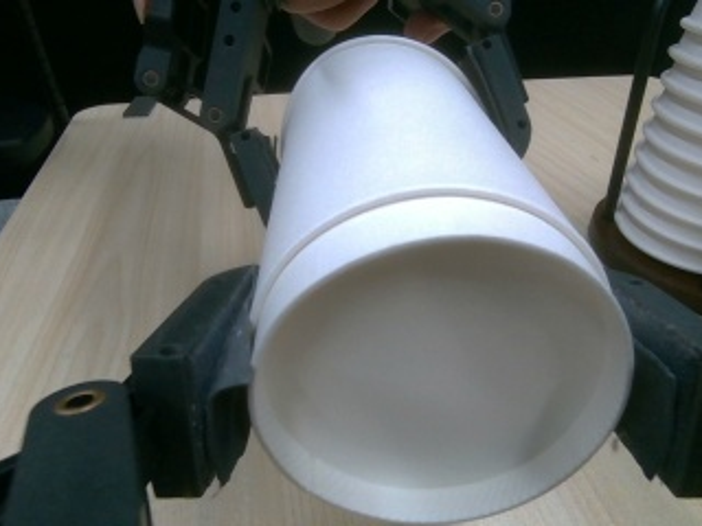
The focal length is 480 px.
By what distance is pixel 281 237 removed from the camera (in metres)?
0.073

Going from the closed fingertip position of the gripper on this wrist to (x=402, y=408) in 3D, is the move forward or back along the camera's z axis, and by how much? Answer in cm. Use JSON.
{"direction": "back", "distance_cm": 3.9}

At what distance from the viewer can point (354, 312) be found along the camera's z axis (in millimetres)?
65

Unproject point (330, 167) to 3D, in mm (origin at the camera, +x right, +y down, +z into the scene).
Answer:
(-3, -15, 77)

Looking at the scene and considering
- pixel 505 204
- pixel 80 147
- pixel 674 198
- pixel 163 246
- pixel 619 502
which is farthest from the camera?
pixel 80 147

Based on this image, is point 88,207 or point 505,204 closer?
point 505,204

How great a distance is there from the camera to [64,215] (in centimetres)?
29.1

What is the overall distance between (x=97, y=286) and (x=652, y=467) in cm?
24.1

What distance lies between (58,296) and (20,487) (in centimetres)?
21.1

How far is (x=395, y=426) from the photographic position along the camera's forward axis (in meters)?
0.075

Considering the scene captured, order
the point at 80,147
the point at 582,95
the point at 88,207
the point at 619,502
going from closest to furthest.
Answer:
the point at 619,502 → the point at 88,207 → the point at 80,147 → the point at 582,95

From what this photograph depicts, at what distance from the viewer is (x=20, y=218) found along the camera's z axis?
290mm

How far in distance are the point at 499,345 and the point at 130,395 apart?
5.2cm

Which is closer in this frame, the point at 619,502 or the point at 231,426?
the point at 231,426

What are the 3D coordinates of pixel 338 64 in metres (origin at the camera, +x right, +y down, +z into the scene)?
(-0.003, -0.049, 0.117)

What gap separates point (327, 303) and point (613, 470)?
145 millimetres

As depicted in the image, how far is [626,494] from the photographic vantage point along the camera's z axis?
14.9cm

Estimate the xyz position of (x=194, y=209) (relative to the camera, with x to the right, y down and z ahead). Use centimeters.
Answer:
(-9.5, -3.3, 29.7)

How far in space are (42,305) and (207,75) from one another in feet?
0.496

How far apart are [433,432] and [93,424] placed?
0.056 metres

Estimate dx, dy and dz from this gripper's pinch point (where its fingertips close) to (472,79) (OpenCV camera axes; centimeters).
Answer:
(2.3, -6.4, 3.6)

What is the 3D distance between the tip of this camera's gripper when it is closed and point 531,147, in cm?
29.6

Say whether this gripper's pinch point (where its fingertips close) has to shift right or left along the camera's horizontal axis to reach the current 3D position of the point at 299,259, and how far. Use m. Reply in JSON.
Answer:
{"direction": "left", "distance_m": 0.022}

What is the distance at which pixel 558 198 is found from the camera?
300 mm

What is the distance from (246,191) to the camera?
0.495 ft

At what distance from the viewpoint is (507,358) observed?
0.225 feet

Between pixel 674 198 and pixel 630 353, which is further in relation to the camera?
pixel 674 198
